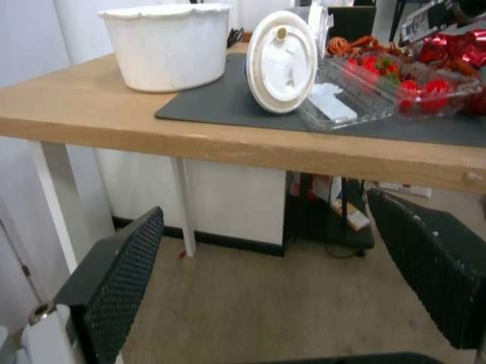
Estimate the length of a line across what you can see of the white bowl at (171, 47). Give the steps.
Real size ≈ 18.3 cm
Edges: (115, 52), (226, 43)
Apparent size = √((226 − 115)² + (52 − 43)²) = 111 px
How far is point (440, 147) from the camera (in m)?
0.246
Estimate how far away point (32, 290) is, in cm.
108.6
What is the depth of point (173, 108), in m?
0.352
